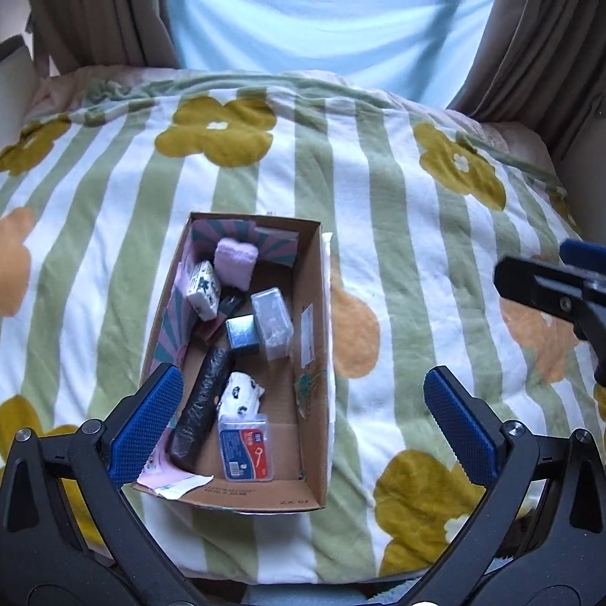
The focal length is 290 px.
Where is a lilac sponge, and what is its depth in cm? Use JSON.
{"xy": [235, 257], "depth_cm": 33.4}
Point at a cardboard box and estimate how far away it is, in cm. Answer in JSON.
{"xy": [300, 430], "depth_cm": 28.9}
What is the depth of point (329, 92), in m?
0.578
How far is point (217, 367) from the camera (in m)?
0.308
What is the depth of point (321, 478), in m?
0.206
